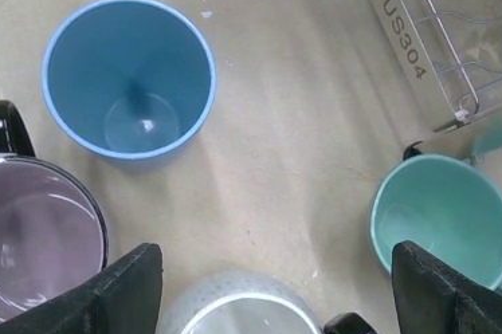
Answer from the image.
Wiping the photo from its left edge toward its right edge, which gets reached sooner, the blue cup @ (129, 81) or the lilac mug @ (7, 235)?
The lilac mug.

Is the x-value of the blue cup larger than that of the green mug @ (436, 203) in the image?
No.

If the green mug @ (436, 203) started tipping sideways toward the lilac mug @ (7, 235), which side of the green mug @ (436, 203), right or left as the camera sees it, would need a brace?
Left.

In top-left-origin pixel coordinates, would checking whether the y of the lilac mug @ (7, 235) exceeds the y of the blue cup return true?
Yes.

